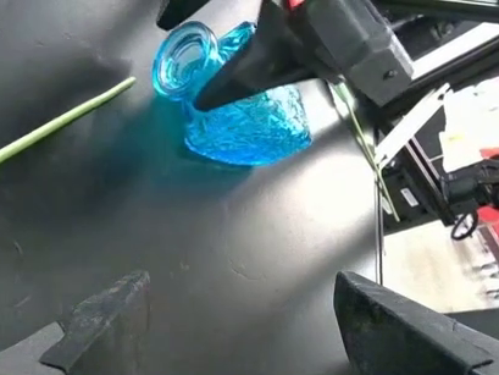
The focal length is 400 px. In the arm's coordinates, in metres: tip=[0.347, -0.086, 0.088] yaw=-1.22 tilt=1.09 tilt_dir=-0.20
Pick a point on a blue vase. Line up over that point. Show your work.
Blue vase: pixel (250, 132)
Spot straight below the gripper: (72, 347)
Error right in the picture ~ 0.071 m
Error up in the picture ~ 0.135 m
Picture right, in the arm's axes = (cos(yaw), sin(yaw)) = (cos(-1.22), sin(-1.22)) = (0.344, -0.939)
Picture up, in the arm's axes = (-sin(yaw), cos(yaw)) = (0.939, 0.344)
Move = error right * picture right + error up * picture up = 0.071 * (0.344, -0.939) + 0.135 * (0.939, 0.344) = (0.151, -0.020) m
New position = tip + move = (0.347, -0.086) + (0.151, -0.020) = (0.498, -0.106) m
Length of the move = sqrt(0.151**2 + (-0.020)**2) = 0.152 m
Lined up already (within 0.02 m)? 0.152 >= 0.02, so no
